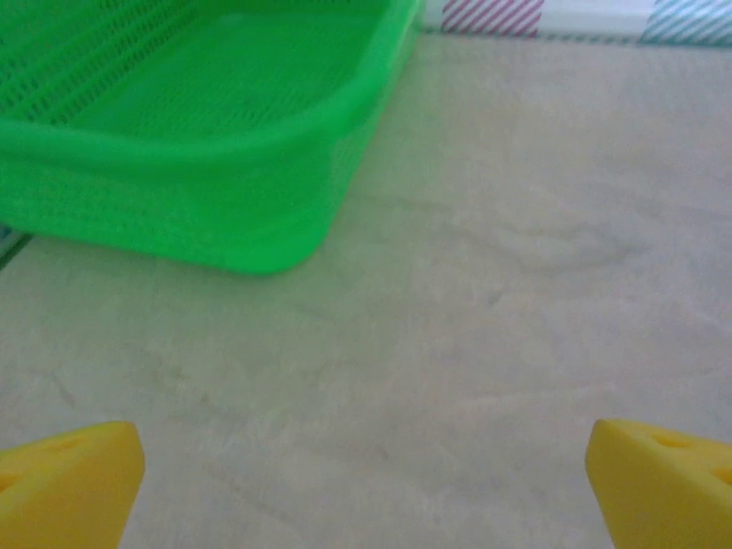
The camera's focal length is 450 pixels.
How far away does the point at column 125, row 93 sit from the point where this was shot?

33.8 cm

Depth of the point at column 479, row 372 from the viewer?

18.5 cm

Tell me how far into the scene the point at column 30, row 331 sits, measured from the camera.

21.2 cm

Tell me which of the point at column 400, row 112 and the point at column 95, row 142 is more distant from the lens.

the point at column 400, row 112

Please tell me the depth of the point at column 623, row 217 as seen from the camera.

23.7 cm

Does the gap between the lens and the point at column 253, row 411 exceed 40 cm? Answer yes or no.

no

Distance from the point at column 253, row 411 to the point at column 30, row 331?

12.3 cm

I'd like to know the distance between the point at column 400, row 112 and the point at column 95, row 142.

22.3 cm

